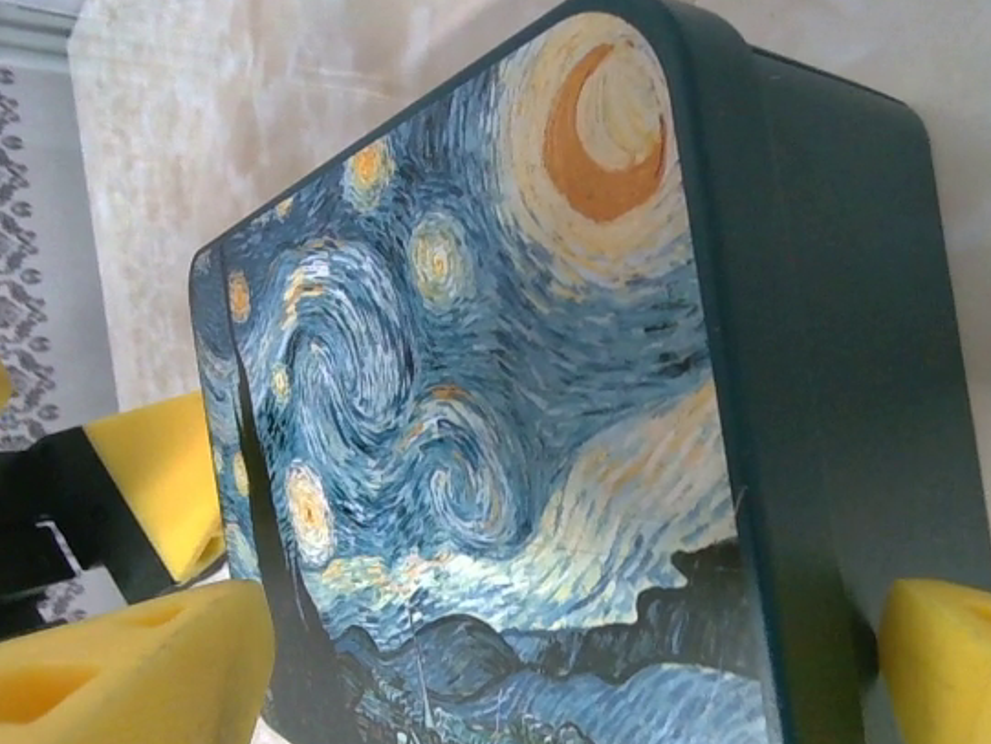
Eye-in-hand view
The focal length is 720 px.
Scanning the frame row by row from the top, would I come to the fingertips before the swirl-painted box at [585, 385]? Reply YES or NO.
NO

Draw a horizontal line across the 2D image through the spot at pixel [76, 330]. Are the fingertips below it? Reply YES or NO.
YES

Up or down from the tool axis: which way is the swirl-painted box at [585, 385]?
up

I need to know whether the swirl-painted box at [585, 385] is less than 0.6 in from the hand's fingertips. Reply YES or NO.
NO

